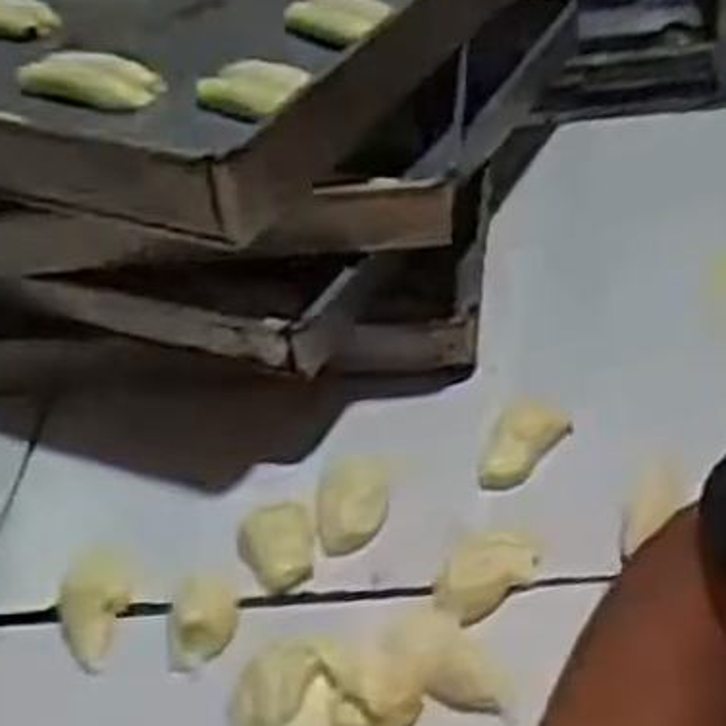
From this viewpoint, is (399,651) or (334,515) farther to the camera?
(334,515)

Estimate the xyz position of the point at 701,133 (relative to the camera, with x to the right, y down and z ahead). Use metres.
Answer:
(0.298, -0.202, 1.102)

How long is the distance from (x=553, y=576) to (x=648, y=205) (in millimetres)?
544

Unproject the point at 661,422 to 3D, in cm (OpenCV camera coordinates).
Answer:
(17.8, 3.6, 74.5)

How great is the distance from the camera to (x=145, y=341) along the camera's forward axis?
81.2 cm

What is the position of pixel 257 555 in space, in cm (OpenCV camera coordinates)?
(-6.0, 10.9, 72.7)

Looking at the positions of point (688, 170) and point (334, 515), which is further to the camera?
point (688, 170)

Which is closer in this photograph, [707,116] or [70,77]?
[70,77]

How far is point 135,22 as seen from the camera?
1.06m

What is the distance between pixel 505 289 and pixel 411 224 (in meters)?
0.31

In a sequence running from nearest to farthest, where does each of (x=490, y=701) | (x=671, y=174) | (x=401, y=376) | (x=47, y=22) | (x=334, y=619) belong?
(x=490, y=701)
(x=334, y=619)
(x=401, y=376)
(x=47, y=22)
(x=671, y=174)

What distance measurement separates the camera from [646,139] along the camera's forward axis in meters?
1.07

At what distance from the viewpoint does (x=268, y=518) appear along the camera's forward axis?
732mm

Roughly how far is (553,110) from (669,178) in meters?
0.18

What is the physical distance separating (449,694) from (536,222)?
0.51m

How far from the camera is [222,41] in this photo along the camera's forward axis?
111.5 centimetres

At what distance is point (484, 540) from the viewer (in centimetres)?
68.6

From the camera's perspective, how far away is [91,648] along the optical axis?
69.4cm

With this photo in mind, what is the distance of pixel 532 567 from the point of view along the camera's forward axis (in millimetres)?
674

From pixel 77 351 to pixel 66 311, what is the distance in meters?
0.03

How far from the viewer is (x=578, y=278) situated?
3.630 ft

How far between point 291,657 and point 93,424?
291 mm

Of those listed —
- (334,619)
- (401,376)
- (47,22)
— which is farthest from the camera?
(47,22)
